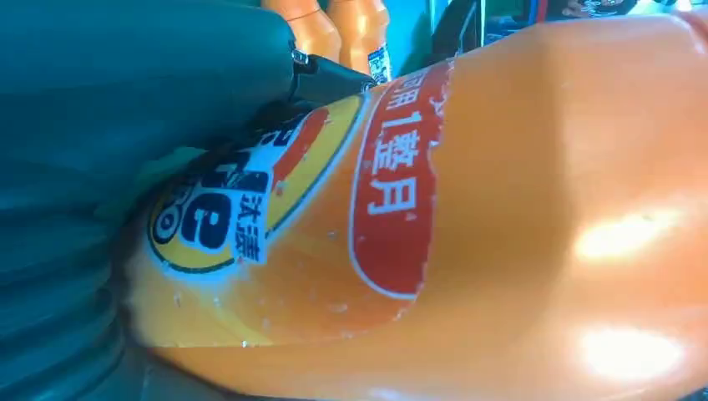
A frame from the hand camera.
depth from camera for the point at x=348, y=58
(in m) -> The camera sees the point at x=348, y=58 at a depth of 0.399 m.
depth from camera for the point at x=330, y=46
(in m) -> The camera sees the point at x=330, y=46 at a depth of 0.326 m.
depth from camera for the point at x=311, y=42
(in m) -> The camera sees the point at x=311, y=42 at a depth of 0.311 m.
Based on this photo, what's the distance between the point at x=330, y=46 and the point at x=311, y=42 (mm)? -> Measured in 3D, the distance from the point at x=330, y=46 to the point at x=311, y=42 is 22 mm.
